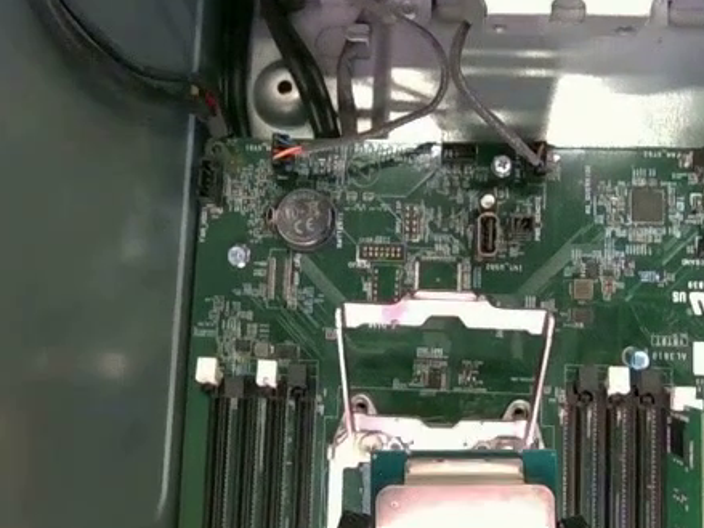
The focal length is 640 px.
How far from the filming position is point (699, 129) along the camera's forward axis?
0.230 metres

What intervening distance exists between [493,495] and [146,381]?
0.119 m

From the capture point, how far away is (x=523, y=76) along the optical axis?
0.241m

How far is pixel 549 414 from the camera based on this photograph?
215 millimetres

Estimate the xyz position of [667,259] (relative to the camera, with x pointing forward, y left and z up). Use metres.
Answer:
(0.215, -0.112, 0.002)

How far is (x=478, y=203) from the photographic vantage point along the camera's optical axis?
21.6 centimetres

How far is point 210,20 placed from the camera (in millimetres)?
245

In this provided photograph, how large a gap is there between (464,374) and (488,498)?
0.267 feet

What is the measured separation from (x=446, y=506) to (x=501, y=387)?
0.083m

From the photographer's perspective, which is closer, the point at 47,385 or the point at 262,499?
the point at 47,385

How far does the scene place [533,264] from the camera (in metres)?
0.221

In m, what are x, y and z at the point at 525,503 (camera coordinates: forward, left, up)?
(0.140, -0.039, -0.054)

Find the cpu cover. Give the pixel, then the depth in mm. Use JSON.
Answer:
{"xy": [445, 310], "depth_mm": 176}

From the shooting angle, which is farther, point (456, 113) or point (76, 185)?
point (456, 113)

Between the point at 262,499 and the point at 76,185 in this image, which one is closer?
the point at 76,185

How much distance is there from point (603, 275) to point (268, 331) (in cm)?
12.1

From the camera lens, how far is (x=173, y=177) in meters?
0.224

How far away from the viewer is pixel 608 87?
0.236 meters
